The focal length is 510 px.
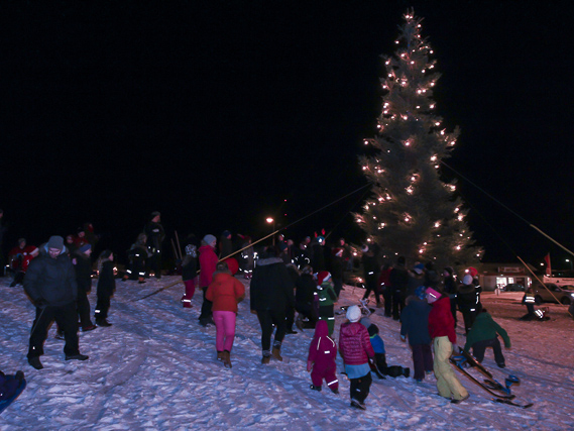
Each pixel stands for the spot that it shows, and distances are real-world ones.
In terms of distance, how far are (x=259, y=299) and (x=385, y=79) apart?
1736cm

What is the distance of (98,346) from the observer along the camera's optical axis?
9429mm

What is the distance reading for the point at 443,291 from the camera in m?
14.7

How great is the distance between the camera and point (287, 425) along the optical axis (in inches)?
261

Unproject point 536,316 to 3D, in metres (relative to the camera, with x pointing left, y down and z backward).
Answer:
(-10.25, 4.16, -21.09)

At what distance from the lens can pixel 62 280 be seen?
7.98 meters

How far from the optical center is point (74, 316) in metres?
8.30

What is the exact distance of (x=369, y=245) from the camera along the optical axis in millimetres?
16337

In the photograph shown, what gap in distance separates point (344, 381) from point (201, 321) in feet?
13.1

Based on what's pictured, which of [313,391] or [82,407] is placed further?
[313,391]

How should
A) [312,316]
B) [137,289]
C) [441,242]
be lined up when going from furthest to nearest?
1. [441,242]
2. [137,289]
3. [312,316]

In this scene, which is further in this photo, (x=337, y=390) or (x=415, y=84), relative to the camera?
(x=415, y=84)

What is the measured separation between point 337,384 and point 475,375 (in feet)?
12.8

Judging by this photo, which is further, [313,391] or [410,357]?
[410,357]

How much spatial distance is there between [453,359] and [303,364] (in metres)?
2.89

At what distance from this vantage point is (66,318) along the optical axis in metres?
8.13

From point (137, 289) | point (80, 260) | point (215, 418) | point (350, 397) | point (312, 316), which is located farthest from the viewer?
point (137, 289)

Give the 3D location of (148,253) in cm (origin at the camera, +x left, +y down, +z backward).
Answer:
(444, 123, -1613)

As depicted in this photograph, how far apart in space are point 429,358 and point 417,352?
0.29 m

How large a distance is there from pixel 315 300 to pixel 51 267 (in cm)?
520

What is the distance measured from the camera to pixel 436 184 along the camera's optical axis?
22012 millimetres

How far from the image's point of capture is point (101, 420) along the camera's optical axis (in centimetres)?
637

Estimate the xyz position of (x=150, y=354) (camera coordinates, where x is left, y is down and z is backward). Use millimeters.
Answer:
(2493, 2549, -9198)
